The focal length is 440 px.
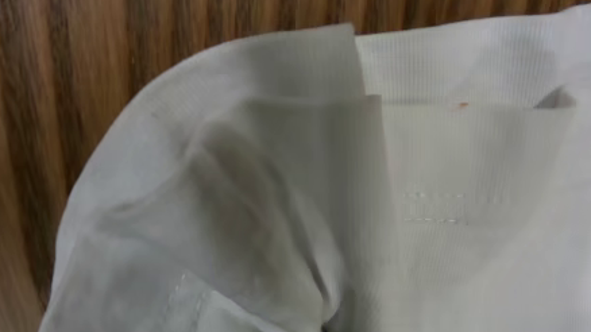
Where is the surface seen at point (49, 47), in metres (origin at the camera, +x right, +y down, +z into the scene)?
(-0.038, -0.018, 0.068)

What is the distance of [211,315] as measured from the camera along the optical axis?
8.4cm

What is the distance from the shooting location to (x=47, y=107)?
7.0 centimetres

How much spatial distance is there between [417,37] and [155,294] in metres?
0.067

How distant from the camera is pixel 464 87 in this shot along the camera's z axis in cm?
8.3

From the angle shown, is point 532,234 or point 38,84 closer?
point 38,84

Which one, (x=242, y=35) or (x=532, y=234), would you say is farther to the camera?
(x=532, y=234)

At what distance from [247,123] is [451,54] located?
39mm

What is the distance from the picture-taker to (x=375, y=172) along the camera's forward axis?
8.4 cm

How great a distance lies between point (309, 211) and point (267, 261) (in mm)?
12

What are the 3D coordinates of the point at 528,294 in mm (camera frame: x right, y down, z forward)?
(55, 30, 101)

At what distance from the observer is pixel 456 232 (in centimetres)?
9.1

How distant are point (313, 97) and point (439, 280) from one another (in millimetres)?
50

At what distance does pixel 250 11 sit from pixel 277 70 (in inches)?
0.41

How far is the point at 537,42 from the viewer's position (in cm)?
8.3

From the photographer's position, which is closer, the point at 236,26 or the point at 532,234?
the point at 236,26

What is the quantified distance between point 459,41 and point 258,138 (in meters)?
0.041

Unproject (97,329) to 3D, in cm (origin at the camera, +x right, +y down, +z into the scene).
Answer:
(-3.8, 3.1, 8.1)

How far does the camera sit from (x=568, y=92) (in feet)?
0.287

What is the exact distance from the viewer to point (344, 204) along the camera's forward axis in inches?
3.29

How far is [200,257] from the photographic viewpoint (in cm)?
7.9
